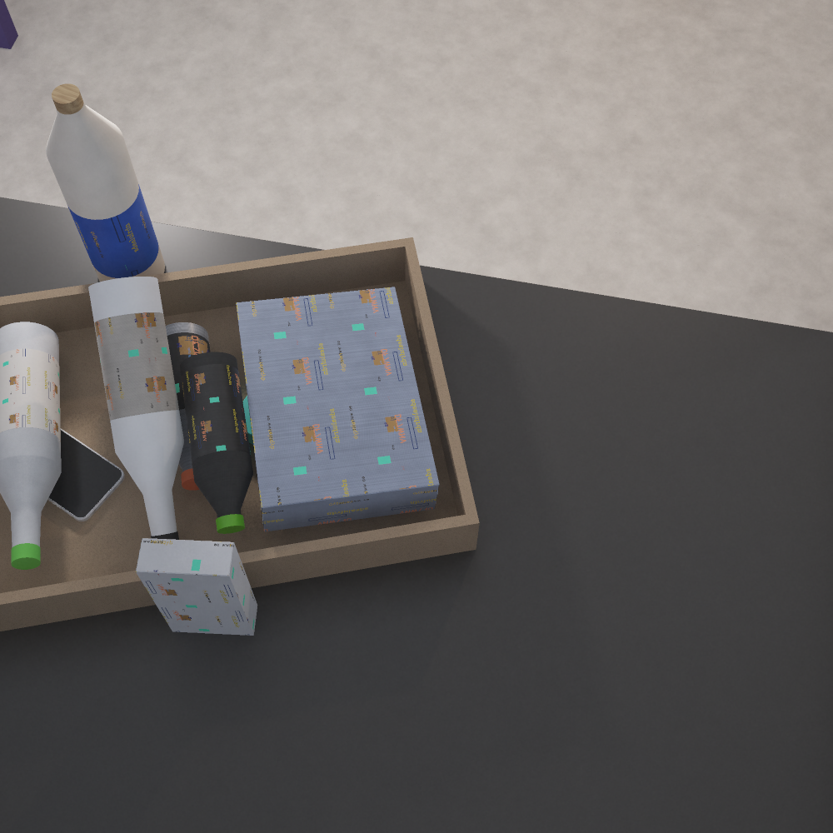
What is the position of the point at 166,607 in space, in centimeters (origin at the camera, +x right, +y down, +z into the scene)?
(-25.9, 19.8, 111.6)

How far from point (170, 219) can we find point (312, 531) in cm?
153.3

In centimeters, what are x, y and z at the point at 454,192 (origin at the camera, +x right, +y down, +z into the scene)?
(9.2, -54.5, 261.6)

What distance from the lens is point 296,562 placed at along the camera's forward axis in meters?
1.172

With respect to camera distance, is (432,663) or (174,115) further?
(174,115)

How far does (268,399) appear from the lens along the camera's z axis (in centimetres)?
122.7

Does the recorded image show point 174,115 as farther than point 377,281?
Yes

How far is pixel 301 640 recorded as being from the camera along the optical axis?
1183 millimetres

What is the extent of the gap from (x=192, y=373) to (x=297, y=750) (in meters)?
0.424

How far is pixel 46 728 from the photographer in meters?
1.135

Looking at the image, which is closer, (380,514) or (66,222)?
(380,514)

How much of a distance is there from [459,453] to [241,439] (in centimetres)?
24.3

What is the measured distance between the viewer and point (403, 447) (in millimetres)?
1204

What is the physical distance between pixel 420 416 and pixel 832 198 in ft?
5.858

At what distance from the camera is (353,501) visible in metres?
1.176

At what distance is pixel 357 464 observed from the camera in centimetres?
118.8

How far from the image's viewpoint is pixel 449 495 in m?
1.266

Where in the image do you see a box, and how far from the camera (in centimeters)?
(334, 409), 122.6 centimeters
